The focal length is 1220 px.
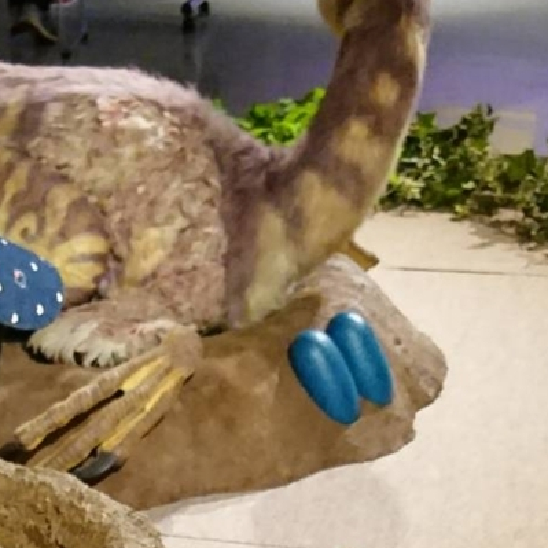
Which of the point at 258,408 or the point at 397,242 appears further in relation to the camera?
the point at 397,242

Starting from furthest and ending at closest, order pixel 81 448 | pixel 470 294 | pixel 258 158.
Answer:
pixel 470 294 > pixel 258 158 > pixel 81 448

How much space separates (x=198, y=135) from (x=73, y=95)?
26 cm

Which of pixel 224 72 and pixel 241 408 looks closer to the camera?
pixel 241 408

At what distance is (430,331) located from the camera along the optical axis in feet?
9.67

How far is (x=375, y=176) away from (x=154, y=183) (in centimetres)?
43

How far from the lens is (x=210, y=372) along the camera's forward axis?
2341 mm

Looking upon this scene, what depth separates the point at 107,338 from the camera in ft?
7.50

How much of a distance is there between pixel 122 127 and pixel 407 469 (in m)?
0.87

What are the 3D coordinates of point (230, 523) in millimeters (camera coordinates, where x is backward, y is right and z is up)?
(-2171, -78, -448)

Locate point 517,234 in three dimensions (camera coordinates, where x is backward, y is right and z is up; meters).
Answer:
(-3.56, 0.69, 0.11)

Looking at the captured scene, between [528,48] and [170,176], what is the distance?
3.11 m

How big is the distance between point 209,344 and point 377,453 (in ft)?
1.30

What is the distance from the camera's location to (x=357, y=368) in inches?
94.9

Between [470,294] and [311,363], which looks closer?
[311,363]

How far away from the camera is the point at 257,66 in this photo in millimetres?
4963

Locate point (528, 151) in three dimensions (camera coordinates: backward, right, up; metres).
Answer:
(-3.74, 0.76, 0.36)

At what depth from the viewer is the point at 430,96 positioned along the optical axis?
4737 millimetres

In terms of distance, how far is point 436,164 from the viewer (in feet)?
12.5

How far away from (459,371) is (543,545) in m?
0.66

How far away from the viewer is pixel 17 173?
7.79 ft

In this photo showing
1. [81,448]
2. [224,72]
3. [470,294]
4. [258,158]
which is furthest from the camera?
[224,72]

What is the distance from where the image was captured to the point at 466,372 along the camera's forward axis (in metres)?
2.75
